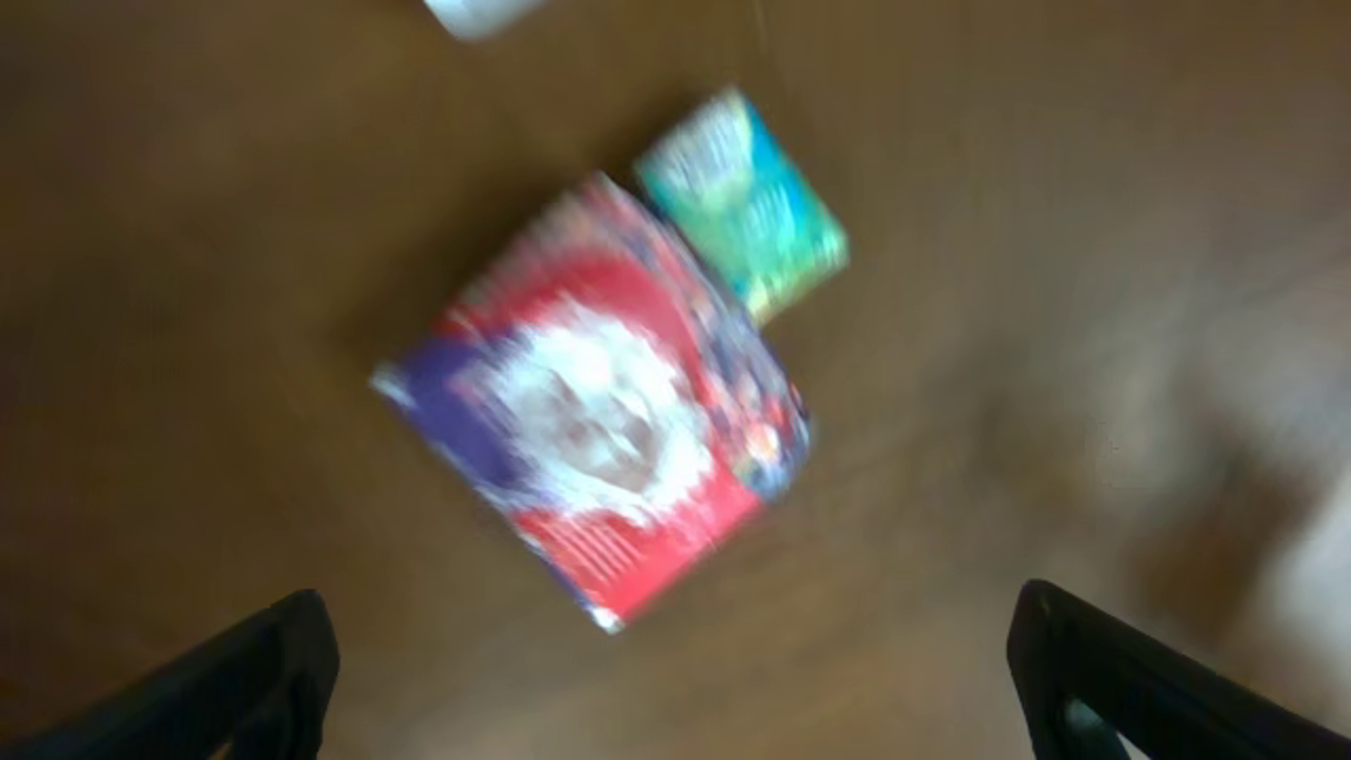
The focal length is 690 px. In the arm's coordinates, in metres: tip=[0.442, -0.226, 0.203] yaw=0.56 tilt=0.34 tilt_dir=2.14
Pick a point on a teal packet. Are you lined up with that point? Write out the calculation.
Teal packet: pixel (720, 178)
Going straight down, the gripper lands at: (675, 424)
Error right in the picture ≈ 0.017 m
Error up in the picture ≈ 0.092 m
Picture right, in the arm's axes = (cos(yaw), sin(yaw)) = (cos(0.56), sin(0.56)) = (0.847, 0.531)
Picture up, in the arm's axes = (-sin(yaw), cos(yaw)) = (-0.531, 0.847)
Move = error right * picture right + error up * picture up = 0.017 * (0.847, 0.531) + 0.092 * (-0.531, 0.847) = (-0.034, 0.087) m
Target = tip + move = (0.442, -0.226) + (-0.034, 0.087) = (0.408, -0.139) m
Length of the move = sqrt((-0.034)^2 + 0.087^2) = 0.093 m
Lined up (within 0.02 m)? 0.093 >= 0.02, so no
